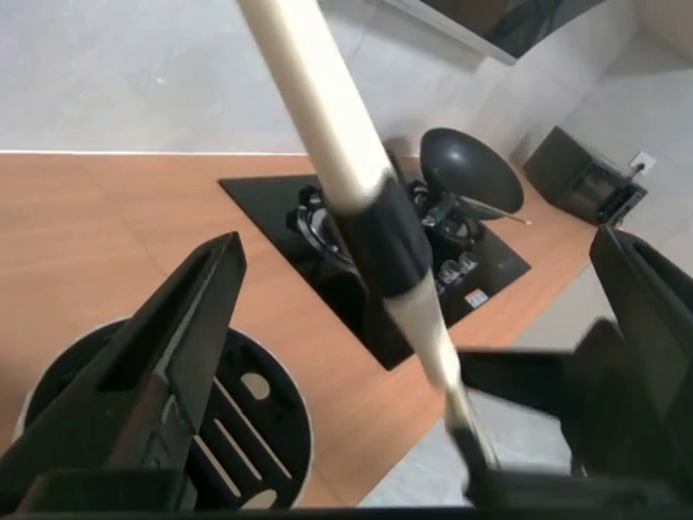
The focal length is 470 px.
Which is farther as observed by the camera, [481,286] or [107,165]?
[481,286]

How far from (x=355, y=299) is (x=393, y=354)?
0.339ft

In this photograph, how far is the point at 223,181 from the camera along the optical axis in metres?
0.77

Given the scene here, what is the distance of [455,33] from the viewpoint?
0.88 metres

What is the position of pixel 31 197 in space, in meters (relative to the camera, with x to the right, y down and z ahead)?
(-0.351, -0.070, 0.545)

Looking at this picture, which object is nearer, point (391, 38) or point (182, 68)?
point (182, 68)

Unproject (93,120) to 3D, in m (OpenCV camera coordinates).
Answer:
(-0.350, -0.193, 0.674)

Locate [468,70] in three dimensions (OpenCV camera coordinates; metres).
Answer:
(0.311, -0.483, 1.164)

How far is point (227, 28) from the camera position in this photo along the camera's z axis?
0.70 metres

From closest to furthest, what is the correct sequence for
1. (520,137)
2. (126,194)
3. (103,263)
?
(103,263) → (126,194) → (520,137)

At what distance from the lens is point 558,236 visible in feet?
4.44

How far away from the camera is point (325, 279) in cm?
71.2

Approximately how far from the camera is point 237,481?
0.22 meters

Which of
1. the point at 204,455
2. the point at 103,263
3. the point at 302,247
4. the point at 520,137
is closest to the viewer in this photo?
the point at 204,455

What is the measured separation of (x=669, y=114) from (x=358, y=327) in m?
1.61

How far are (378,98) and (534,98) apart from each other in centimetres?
77.9

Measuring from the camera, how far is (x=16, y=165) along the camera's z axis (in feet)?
1.88

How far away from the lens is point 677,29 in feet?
4.37

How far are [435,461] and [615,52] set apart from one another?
63.97 inches

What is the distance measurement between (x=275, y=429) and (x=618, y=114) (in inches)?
75.42

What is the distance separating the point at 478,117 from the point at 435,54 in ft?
1.31

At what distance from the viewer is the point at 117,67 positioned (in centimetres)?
64.0

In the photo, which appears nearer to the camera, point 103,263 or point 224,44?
point 103,263
